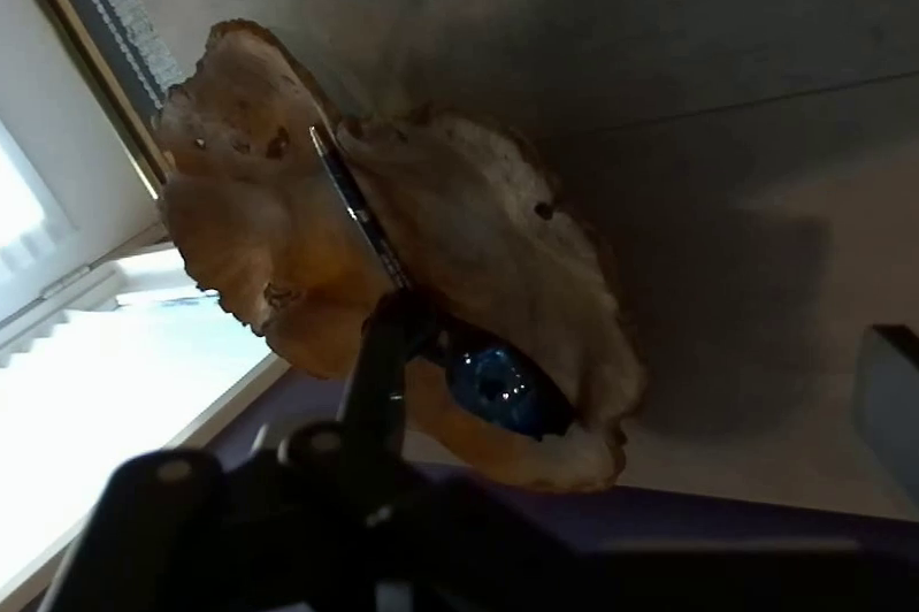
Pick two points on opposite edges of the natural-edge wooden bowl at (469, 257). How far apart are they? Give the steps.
Actual size ~ 28.4 cm
Opposite edges: (161, 111), (644, 386)
Size in pixels = sqrt((644 - 161)**2 + (386 - 111)**2) = 556 px
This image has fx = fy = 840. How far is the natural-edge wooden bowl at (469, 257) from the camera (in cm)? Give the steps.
Distance from the camera = focal length * actual size / size in pixels = 840 * 28.4 / 556 = 42.9 cm
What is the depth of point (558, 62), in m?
0.372
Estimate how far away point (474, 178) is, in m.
0.390
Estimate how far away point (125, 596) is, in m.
0.087
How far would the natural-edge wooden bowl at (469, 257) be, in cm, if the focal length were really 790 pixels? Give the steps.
Distance from the camera = focal length * actual size / size in pixels = 790 * 28.4 / 556 = 40.4 cm
